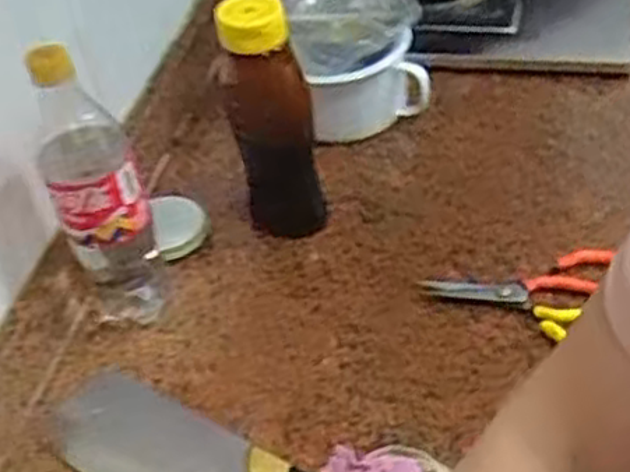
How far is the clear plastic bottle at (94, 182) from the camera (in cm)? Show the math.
Opposite edges: (35, 45), (151, 320)
Physical size ≈ 23.5 cm
Apparent size = √((151 - 35)² + (320 - 45)²) = 298 px
Focal length ≈ 920 px
Depth = focal length × physical size / apparent size = 920 × 23.5 / 298 = 72.6 cm
